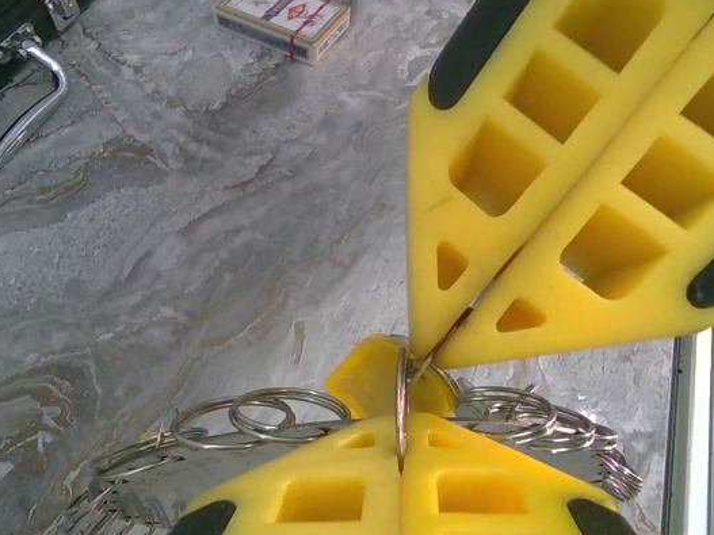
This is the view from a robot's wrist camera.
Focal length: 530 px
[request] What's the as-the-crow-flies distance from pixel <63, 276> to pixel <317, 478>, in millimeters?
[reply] 271
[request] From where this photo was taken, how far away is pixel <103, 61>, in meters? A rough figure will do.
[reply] 0.39
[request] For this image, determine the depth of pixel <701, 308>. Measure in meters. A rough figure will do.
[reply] 0.07
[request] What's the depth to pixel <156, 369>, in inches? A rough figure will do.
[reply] 11
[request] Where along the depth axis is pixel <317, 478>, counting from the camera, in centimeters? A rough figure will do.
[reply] 7
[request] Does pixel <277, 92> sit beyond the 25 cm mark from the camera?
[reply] Yes.
